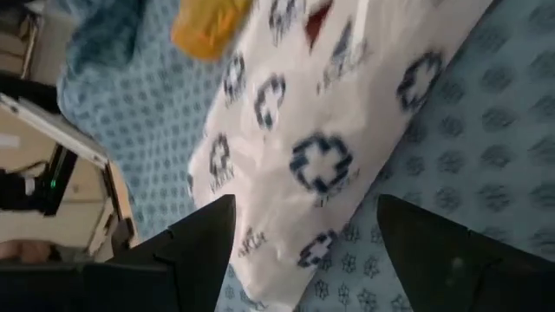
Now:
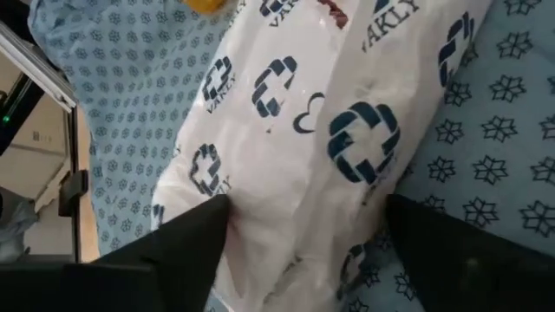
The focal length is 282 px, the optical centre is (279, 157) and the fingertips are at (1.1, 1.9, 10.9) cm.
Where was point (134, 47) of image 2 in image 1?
[146, 103]
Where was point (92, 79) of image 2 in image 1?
[118, 138]
